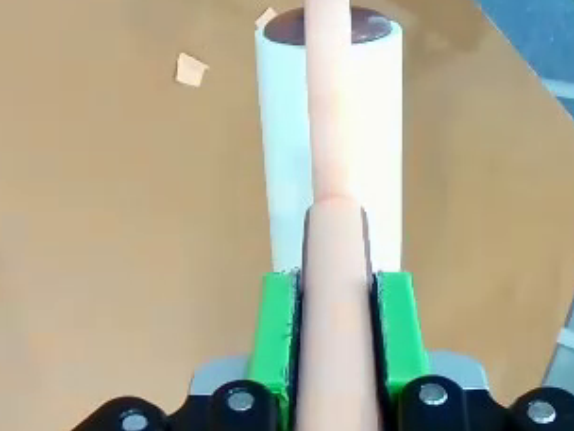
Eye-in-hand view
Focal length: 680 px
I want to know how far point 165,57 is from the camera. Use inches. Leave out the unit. 16.9
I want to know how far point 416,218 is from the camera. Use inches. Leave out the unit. 27.5
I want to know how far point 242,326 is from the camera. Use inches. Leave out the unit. 21.7
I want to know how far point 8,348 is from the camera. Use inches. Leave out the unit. 15.8
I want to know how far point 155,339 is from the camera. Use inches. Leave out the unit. 19.2
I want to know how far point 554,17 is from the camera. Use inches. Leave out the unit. 95.1
